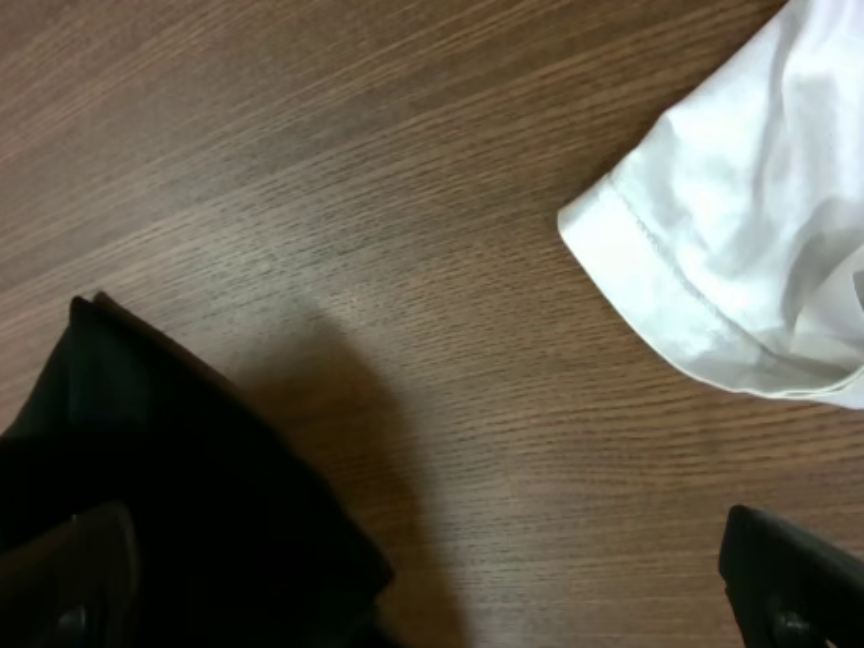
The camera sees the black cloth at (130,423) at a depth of 25.9 cm.
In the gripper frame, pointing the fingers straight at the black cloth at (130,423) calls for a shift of 13.4 cm left and 8.1 cm down.
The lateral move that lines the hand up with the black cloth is 13.4 cm left.
